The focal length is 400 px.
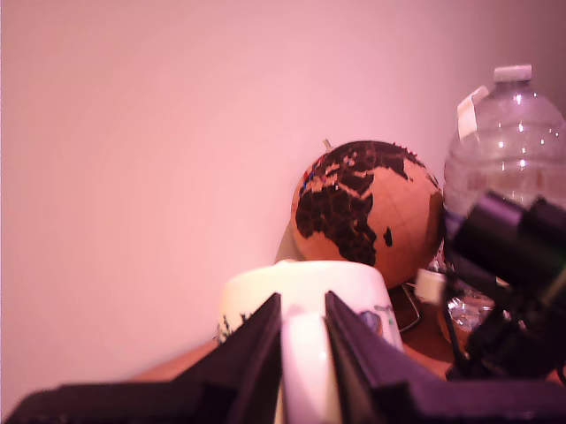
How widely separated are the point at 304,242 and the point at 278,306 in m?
0.487

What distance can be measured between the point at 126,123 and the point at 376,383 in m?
0.514

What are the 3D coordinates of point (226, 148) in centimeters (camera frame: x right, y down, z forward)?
(-9.7, -10.6, 59.4)

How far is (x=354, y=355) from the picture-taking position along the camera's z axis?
3.56 inches

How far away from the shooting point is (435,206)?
567mm

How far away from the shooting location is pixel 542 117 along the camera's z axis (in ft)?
1.488

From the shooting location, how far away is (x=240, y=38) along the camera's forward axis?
569 mm

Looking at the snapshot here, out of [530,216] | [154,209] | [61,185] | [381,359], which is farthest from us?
[154,209]

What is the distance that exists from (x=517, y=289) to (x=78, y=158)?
48.9cm

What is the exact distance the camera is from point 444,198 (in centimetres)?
54.2

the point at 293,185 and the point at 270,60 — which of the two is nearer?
the point at 270,60

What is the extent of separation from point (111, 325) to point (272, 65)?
442mm

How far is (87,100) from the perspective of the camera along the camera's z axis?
0.483 m

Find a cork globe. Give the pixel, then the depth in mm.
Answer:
[367, 203], 541 mm

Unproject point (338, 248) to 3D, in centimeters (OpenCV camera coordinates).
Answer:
(6.5, 4.0, 56.4)

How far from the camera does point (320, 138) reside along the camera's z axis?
68.1 centimetres

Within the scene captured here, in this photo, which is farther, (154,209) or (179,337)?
(179,337)

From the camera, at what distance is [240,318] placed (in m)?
0.140
